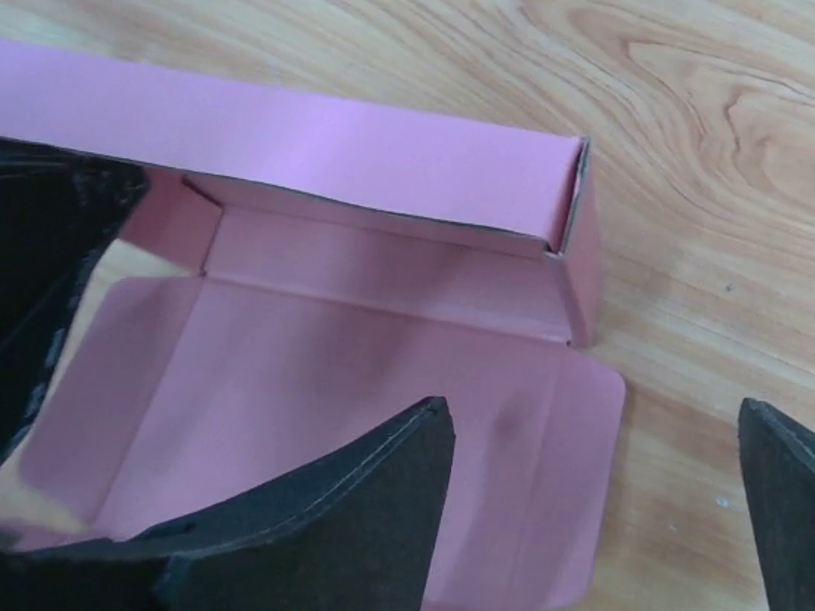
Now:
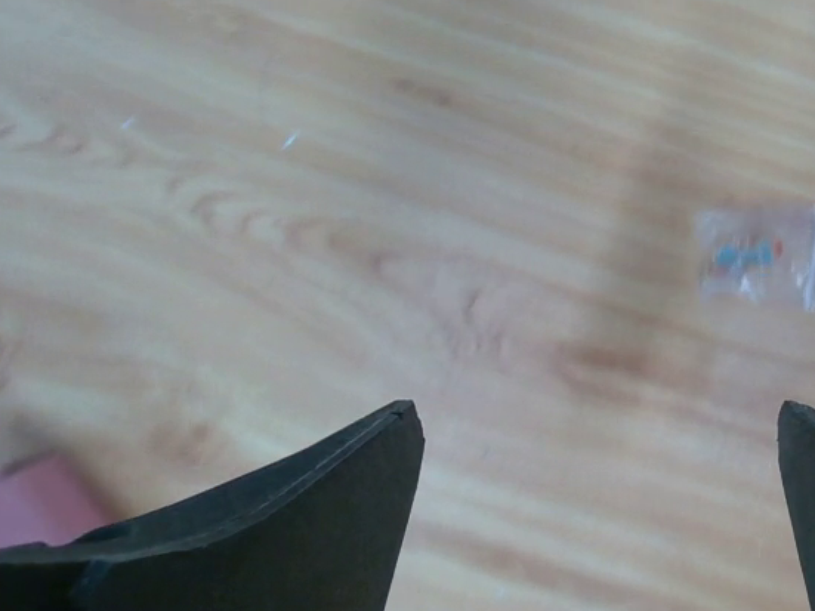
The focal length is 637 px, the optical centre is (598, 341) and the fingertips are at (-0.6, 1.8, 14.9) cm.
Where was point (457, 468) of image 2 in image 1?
[691, 304]
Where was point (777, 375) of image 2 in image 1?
out of view
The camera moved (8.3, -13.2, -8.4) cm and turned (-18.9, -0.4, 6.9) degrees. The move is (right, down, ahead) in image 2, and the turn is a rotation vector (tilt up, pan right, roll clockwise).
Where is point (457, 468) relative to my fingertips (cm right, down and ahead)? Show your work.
In image 1: (691, 304)
Lens distortion: small
Without the rotation = (691, 304) rotated by (18.9, 0.4, -6.9) degrees = (684, 68)
Shift in y = 68 - 468 = -400 px
Pixels from centre = 68 - 341 = -273 px
Depth = (focal length × move down - pixels from centre × move ahead) / shift = (637 × (-13.2) - (-273) × (-8.4)) / (-400) = (-8408.4 - 2293.2) / (-400) = -10701.6 / (-400) = 26.8 cm
Right of the camera = (x - centre x) × depth / focal length = (457 - 598) × 26.8 / 637 = -5.9 cm
Down from the camera = (y - centre y) × depth / focal length = (468 - 341) × 26.8 / 637 = 5.3 cm
Offset = (right, down, depth) - fingertips = (-5.9, 5.3, 26.8) - (-0.6, 1.8, 14.9) = (-5.3, 3.5, 11.9) cm
Is that point where the fingertips would close? no
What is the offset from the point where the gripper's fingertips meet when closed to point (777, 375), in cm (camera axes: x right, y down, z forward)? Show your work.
In image 1: out of view, so can't triangulate
Estimated depth ≈ 25.7 cm
Right of the camera = (x - centre x) × depth / focal length = (777 - 598) × 25.7 / 637 = 7.2 cm
Down from the camera = (y - centre y) × depth / focal length = (375 - 341) × 25.7 / 637 = 1.4 cm
Offset = (right, down, depth) - fingertips = (7.2, 1.4, 25.7) - (-0.6, 1.8, 14.9) = (7.8, -0.4, 10.8) cm
Is that point where the fingertips would close? no
